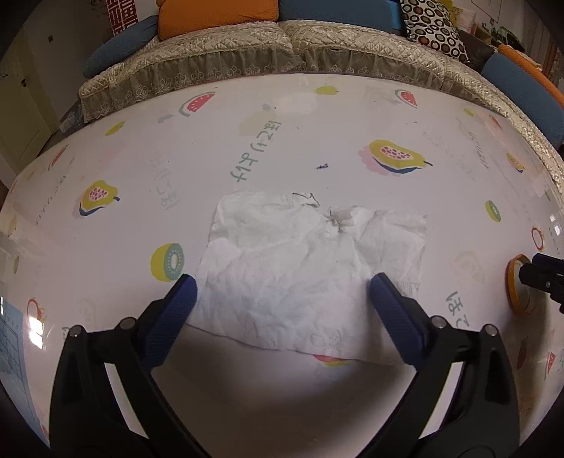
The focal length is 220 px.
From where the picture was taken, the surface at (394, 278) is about 4.5 in away.
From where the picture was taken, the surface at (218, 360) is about 3.6 in away.
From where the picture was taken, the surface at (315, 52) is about 24.6 in away.
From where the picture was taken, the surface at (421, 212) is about 5.4 in away.
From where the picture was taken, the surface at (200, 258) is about 4.8 in away.
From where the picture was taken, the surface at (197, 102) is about 8.6 in away.
